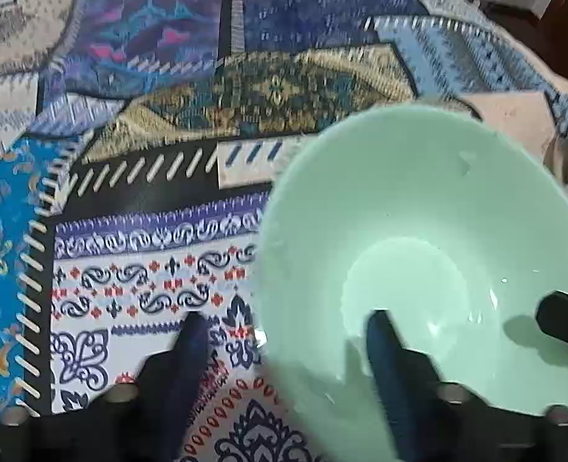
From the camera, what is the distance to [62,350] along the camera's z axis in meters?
0.142

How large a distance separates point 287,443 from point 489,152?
0.143 m

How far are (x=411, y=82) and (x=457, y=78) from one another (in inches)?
2.03

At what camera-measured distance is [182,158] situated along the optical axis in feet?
0.616

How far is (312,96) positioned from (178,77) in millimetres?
121

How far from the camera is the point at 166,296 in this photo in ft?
0.519

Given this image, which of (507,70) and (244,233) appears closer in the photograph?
(244,233)

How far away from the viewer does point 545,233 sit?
0.135 metres

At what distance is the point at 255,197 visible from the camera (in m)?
0.174

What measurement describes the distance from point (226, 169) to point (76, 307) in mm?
97

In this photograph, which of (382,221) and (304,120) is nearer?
(382,221)

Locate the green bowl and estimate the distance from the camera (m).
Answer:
(424, 258), 0.156 m

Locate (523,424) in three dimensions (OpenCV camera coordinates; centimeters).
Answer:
(5.1, 4.1, 6.1)

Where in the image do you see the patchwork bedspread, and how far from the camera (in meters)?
(164, 85), 0.288 meters

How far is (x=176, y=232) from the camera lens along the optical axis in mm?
169

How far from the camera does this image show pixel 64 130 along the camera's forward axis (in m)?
0.246

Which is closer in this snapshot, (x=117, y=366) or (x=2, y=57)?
(x=117, y=366)

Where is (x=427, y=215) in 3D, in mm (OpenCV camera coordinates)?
(62, -6, 157)

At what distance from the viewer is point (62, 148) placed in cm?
22.9
